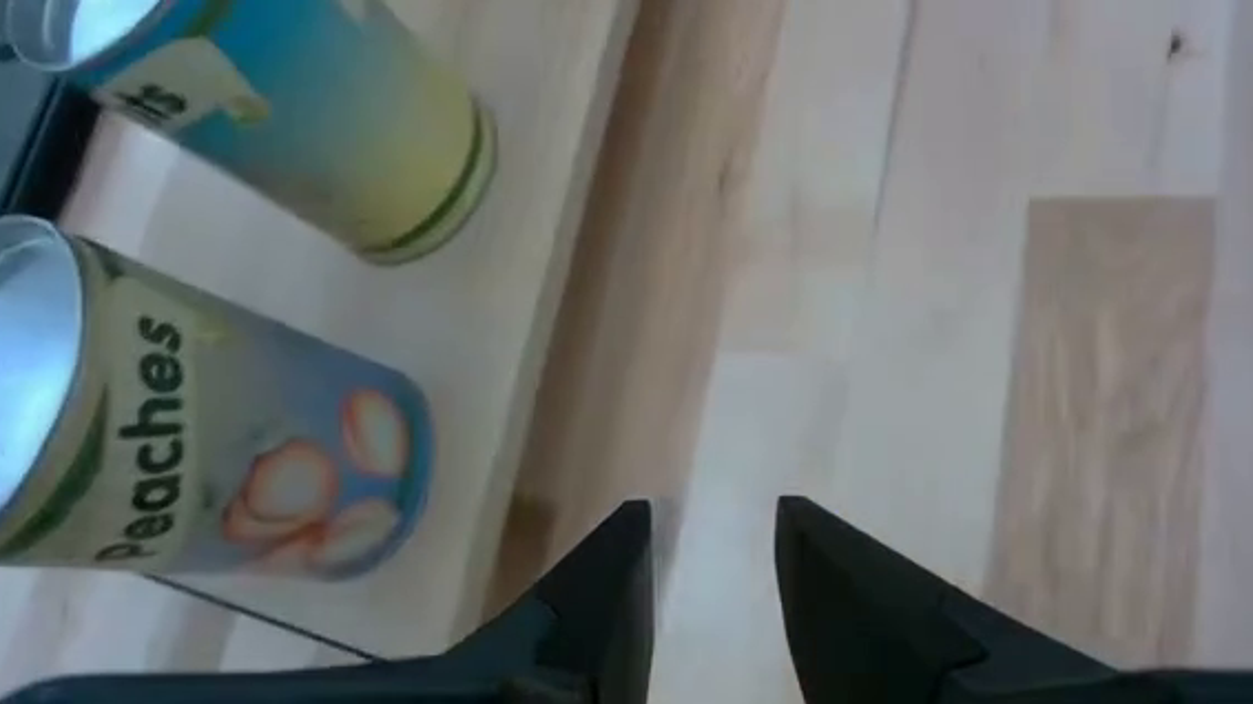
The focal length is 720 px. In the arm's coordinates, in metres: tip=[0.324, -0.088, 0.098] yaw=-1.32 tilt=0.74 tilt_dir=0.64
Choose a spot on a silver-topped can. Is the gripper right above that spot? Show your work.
Silver-topped can: at (169, 439)
Going straight down, the gripper lands at: (808, 584)
Gap right in the picture ≈ -0.103 m
Gap up in the picture ≈ 0.020 m
Picture right, in the arm's axes = (cos(yaw), sin(yaw)) = (cos(-1.32), sin(-1.32)) = (0.248, -0.969)
Picture up, in the arm's axes = (-sin(yaw), cos(yaw)) = (0.969, 0.248)
Move = gap right * picture right + gap up * picture up = -0.103 * (0.248, -0.969) + 0.020 * (0.969, 0.248) = (-0.006, 0.105) m
Target = tip + move = (0.324, -0.088) + (-0.006, 0.105) = (0.318, 0.017) m
Distance to move = sqrt((-0.006)^2 + 0.105^2) = 0.105 m
Lined up (within 0.02 m)? 0.105 >= 0.02, so no
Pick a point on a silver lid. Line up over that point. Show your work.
Silver lid: at (7, 288)
Going straight down, the gripper lands at: (808, 584)
Gap right in the picture ≈ -0.136 m
Gap up in the picture ≈ 0.050 m
Picture right, in the arm's axes = (cos(yaw), sin(yaw)) = (cos(-1.32), sin(-1.32)) = (0.248, -0.969)
Picture up, in the arm's axes = (-sin(yaw), cos(yaw)) = (0.969, 0.248)
Move = gap right * picture right + gap up * picture up = -0.136 * (0.248, -0.969) + 0.050 * (0.969, 0.248) = (0.015, 0.144) m
Target = tip + move = (0.324, -0.088) + (0.015, 0.144) = (0.339, 0.056) m
Distance to move = sqrt(0.015^2 + 0.144^2) = 0.145 m
Already lined up (within 0.02 m)? 0.145 >= 0.02, so no
